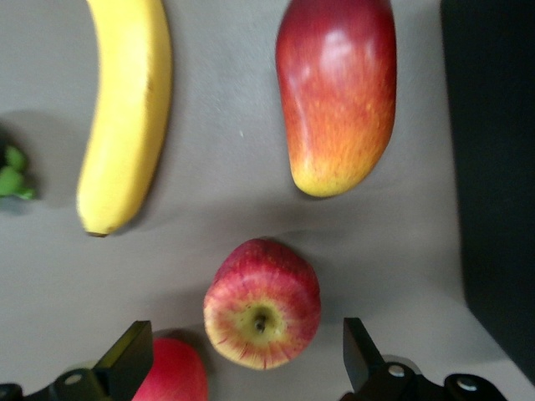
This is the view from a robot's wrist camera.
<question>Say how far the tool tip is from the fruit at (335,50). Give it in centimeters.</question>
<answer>Approximately 14.0 centimeters</answer>
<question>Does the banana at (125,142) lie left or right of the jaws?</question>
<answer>Left</answer>
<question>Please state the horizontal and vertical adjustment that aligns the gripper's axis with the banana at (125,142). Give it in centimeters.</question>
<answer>7.0 centimeters left, 9.5 centimeters up</answer>
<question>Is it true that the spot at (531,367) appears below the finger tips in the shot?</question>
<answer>Yes</answer>
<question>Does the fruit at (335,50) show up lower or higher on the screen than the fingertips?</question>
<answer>Higher</answer>
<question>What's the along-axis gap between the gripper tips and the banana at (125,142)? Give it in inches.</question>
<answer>Approximately 0.9 inches</answer>
